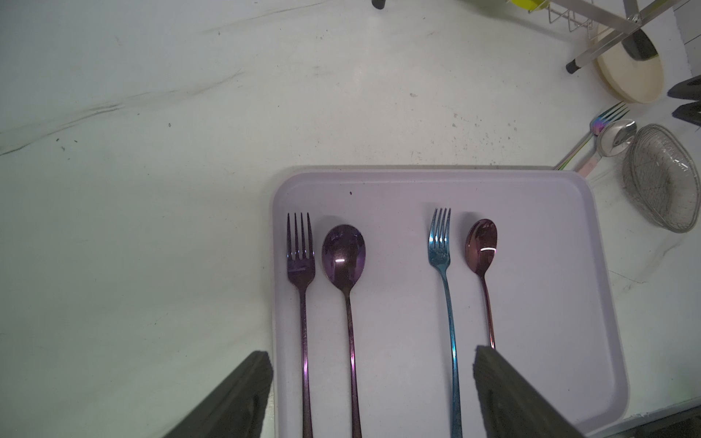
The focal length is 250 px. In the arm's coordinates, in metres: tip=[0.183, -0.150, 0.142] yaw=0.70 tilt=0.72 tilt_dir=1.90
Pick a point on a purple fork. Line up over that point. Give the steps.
Purple fork: pixel (300, 259)
Where the gripper would land: (311, 308)
Gap right in the image: about -0.011 m
Gap up in the image: about 0.039 m
Image right, in the arm's axes = (cos(yaw), sin(yaw)) = (cos(0.70), sin(0.70)) = (0.765, 0.644)
Image up, in the arm's axes = (-sin(yaw), cos(yaw)) = (-0.644, 0.765)
Move = gap right * image right + gap up * image up = -0.011 * (0.765, 0.644) + 0.039 * (-0.644, 0.765) = (-0.034, 0.023) m
Target = tip + move = (0.183, -0.150) + (-0.034, 0.023) = (0.149, -0.127) m
Distance to move = sqrt((-0.034)^2 + 0.023^2) = 0.041 m
Lined up to begin with (within 0.02 m)? 0.041 >= 0.02, so no
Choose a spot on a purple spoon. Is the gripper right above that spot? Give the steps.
Purple spoon: pixel (344, 244)
Where the gripper would land: (311, 308)
Gap right in the image: about 0.025 m
Gap up in the image: about 0.052 m
Image right, in the arm's axes = (cos(yaw), sin(yaw)) = (cos(0.70), sin(0.70)) = (0.765, 0.644)
Image up, in the arm's axes = (-sin(yaw), cos(yaw)) = (-0.644, 0.765)
Move = gap right * image right + gap up * image up = 0.025 * (0.765, 0.644) + 0.052 * (-0.644, 0.765) = (-0.014, 0.056) m
Target = tip + move = (0.183, -0.150) + (-0.014, 0.056) = (0.169, -0.094) m
Distance to move = sqrt((-0.014)^2 + 0.056^2) = 0.058 m
Lined up (within 0.02 m)? 0.058 >= 0.02, so no
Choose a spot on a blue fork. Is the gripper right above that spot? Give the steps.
Blue fork: pixel (439, 244)
Where the gripper would land: (311, 308)
Gap right in the image: about 0.129 m
Gap up in the image: about 0.054 m
Image right, in the arm's axes = (cos(yaw), sin(yaw)) = (cos(0.70), sin(0.70)) = (0.765, 0.644)
Image up, in the arm's axes = (-sin(yaw), cos(yaw)) = (-0.644, 0.765)
Move = gap right * image right + gap up * image up = 0.129 * (0.765, 0.644) + 0.054 * (-0.644, 0.765) = (0.064, 0.124) m
Target = tip + move = (0.183, -0.150) + (0.064, 0.124) = (0.247, -0.026) m
Distance to move = sqrt(0.064^2 + 0.124^2) = 0.140 m
Lined up (within 0.02 m)? 0.140 >= 0.02, so no
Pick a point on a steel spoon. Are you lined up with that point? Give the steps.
Steel spoon: pixel (480, 245)
Where the gripper would land: (311, 308)
Gap right in the image: about 0.169 m
Gap up in the image: about 0.054 m
Image right, in the arm's axes = (cos(yaw), sin(yaw)) = (cos(0.70), sin(0.70)) = (0.765, 0.644)
Image up, in the arm's axes = (-sin(yaw), cos(yaw)) = (-0.644, 0.765)
Move = gap right * image right + gap up * image up = 0.169 * (0.765, 0.644) + 0.054 * (-0.644, 0.765) = (0.095, 0.150) m
Target = tip + move = (0.183, -0.150) + (0.095, 0.150) = (0.278, 0.000) m
Distance to move = sqrt(0.095^2 + 0.150^2) = 0.178 m
Lined up (within 0.02 m)? 0.178 >= 0.02, so no
